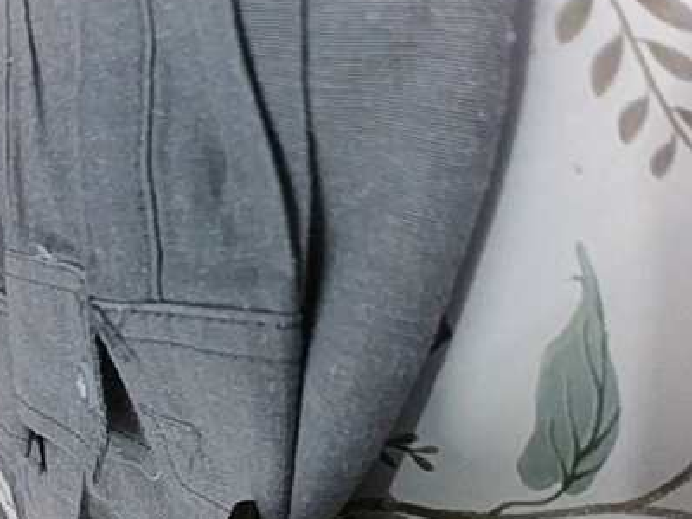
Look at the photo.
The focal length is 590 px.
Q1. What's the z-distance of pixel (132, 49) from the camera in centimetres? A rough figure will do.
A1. 10 centimeters

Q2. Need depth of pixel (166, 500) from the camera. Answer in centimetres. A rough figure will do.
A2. 12 centimeters

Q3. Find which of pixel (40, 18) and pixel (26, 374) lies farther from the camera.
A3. Pixel (26, 374)

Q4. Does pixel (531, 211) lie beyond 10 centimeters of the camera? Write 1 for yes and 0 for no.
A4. 0

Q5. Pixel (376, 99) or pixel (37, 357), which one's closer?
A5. Pixel (376, 99)

